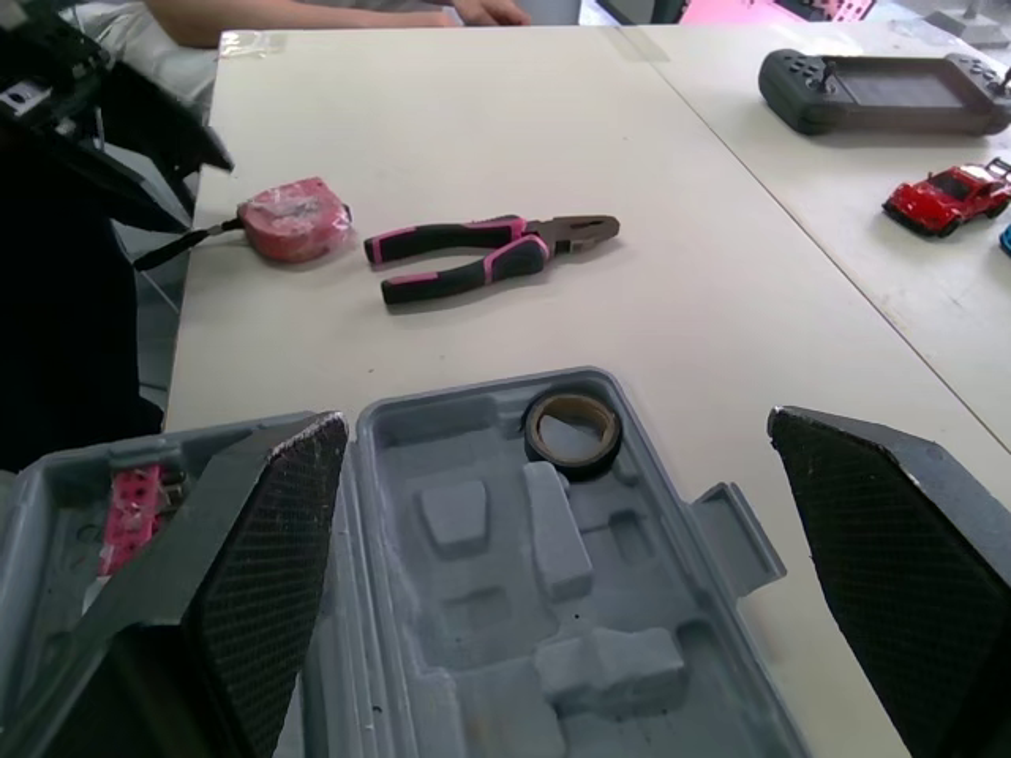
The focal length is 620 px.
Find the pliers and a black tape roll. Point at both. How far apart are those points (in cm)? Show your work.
Pliers: pixel (525, 243), depth ≈ 35.7 cm
Black tape roll: pixel (566, 406), depth ≈ 28.4 cm
Offset across the image ≈ 9.2 cm
Depth offset = 35.7 - 28.4 = 7.3 cm
Straight-line distance = √(offset across the image² + depth offset²) = √(9.2² + 7.3²) = 11.7 cm
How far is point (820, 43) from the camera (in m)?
0.641
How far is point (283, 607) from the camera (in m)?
0.074
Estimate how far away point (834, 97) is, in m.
0.479
